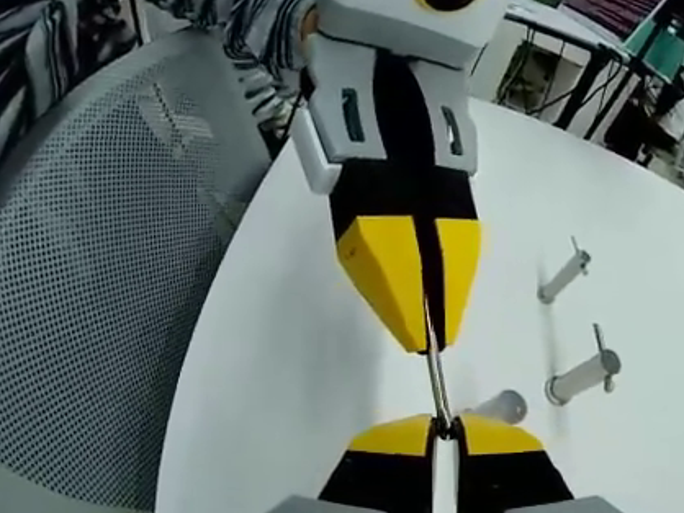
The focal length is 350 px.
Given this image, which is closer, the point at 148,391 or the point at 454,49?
the point at 454,49

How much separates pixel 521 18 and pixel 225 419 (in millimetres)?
625

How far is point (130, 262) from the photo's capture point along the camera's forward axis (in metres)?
0.219

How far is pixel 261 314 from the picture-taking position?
244 mm

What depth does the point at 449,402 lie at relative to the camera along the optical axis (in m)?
0.211

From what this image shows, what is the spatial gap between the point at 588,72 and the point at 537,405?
78.4 cm

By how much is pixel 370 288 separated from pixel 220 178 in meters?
0.236

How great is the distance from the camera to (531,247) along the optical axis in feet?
1.000

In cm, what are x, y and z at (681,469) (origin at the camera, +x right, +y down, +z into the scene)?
(29.7, 20.7, 15.4)

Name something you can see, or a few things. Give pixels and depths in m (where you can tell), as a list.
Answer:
- thin cotter pin (437,376): 0.109 m
- mesh office chair (64,324)
- bare upright metal pin (499,405): 0.151 m

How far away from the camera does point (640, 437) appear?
18.3 cm

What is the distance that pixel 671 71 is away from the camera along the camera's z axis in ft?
2.915

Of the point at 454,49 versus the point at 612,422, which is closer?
the point at 454,49

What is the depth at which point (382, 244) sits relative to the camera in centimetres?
10.8

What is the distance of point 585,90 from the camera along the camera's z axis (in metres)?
0.610

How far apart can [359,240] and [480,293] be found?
19.5 cm

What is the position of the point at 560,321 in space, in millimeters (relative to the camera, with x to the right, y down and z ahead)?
(188, 57, 255)

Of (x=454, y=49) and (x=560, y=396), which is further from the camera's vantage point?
(x=560, y=396)
